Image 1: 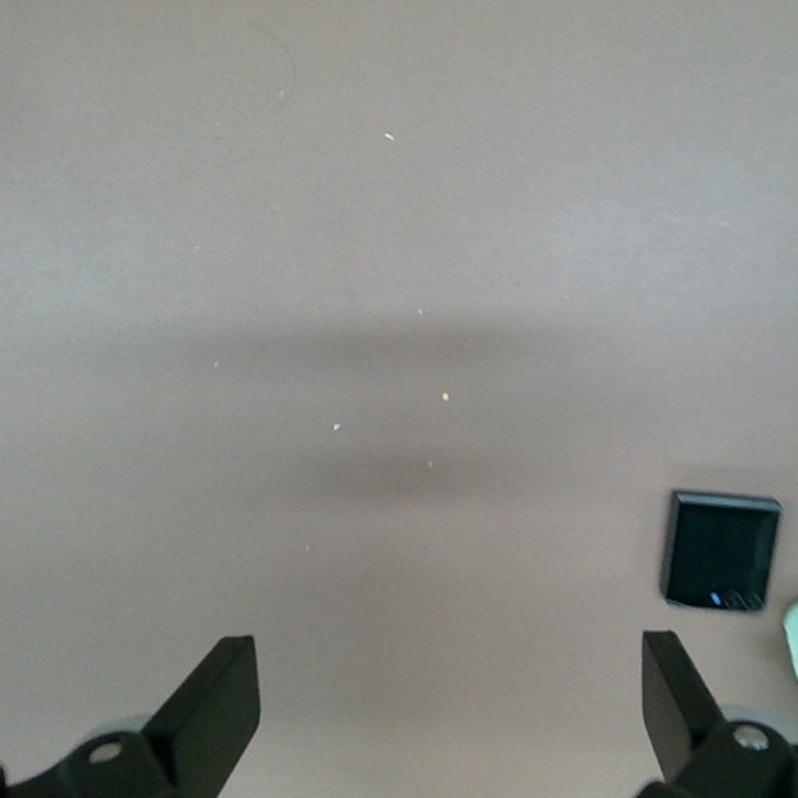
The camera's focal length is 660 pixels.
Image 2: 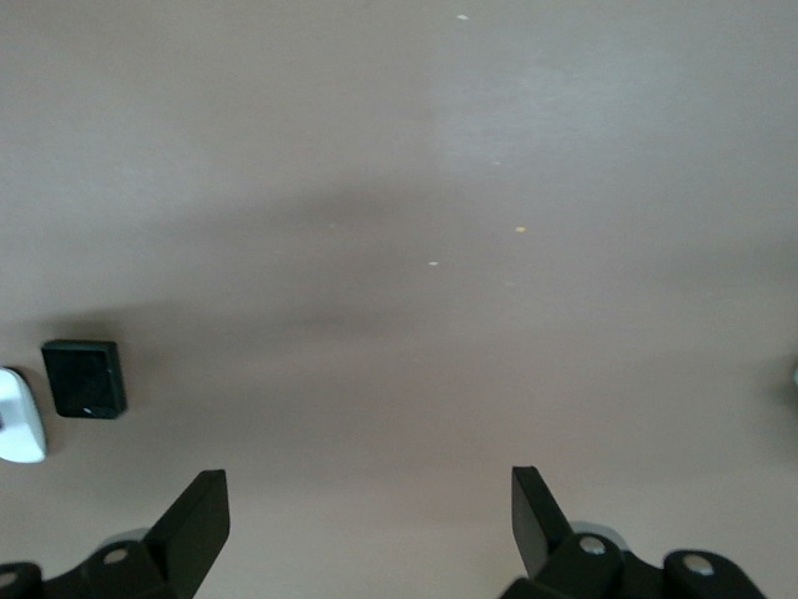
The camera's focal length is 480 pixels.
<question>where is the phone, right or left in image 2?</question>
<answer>left</answer>
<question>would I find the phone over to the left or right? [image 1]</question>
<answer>right</answer>
